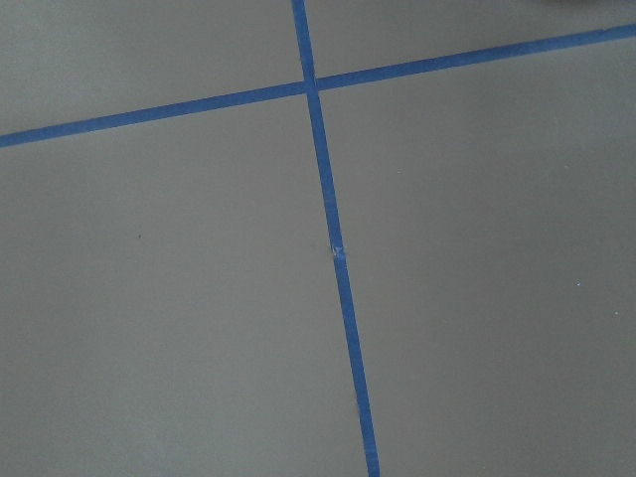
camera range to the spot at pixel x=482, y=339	37.7 centimetres
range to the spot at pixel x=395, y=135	37.1 centimetres
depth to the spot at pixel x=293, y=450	38.7 centimetres
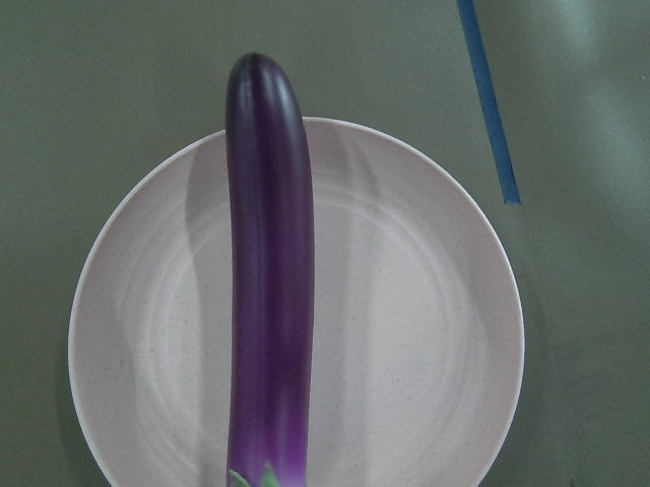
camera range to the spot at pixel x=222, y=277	26.2 centimetres
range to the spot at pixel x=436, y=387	26.2 centimetres
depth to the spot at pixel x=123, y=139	27.4 centimetres
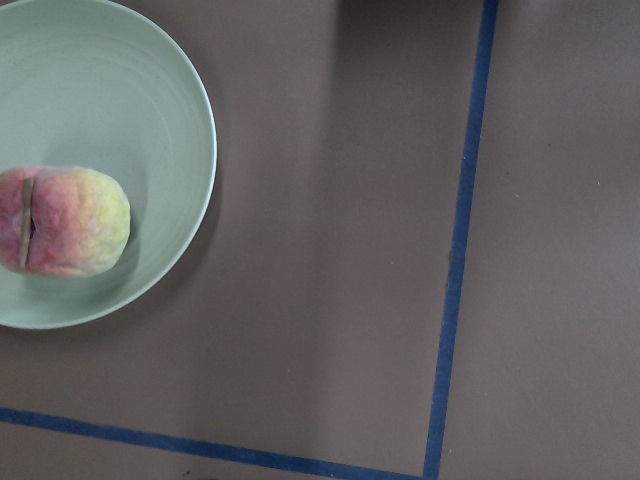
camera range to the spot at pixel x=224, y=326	32.0 centimetres
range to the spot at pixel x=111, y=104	32.8 centimetres
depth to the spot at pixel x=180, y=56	31.0 centimetres
